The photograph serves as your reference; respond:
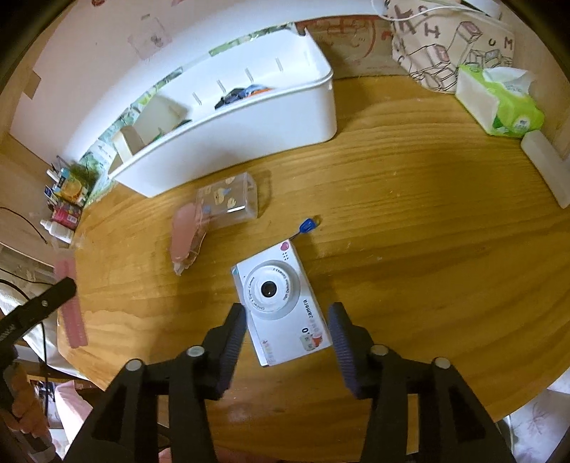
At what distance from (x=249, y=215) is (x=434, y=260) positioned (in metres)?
0.171

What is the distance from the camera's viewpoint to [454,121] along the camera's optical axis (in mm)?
183

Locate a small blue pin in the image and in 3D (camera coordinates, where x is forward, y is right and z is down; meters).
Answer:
[308, 225], at (0.190, 0.017, -0.023)

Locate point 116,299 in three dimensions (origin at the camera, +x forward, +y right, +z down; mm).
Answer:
(255, -263, 73)

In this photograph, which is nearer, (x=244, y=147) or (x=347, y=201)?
(x=347, y=201)

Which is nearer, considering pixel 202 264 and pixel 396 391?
pixel 396 391

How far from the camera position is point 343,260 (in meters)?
0.178

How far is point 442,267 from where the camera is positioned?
0.149 metres

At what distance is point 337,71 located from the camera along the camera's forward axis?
10.57 inches

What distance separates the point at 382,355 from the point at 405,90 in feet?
1.105

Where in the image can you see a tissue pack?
[499,103]

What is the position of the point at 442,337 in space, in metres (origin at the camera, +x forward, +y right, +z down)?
(0.132, 0.121, 0.067)

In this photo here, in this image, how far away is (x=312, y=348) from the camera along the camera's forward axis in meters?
0.143

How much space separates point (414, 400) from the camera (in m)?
0.122

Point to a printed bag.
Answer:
(449, 43)

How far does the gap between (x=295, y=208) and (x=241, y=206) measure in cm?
5.2

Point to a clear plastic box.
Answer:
(228, 203)

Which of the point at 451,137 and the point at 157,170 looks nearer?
the point at 451,137

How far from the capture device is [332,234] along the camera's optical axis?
188 millimetres

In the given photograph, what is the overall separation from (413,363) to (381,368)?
0.015 metres

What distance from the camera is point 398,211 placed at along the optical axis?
0.176 m
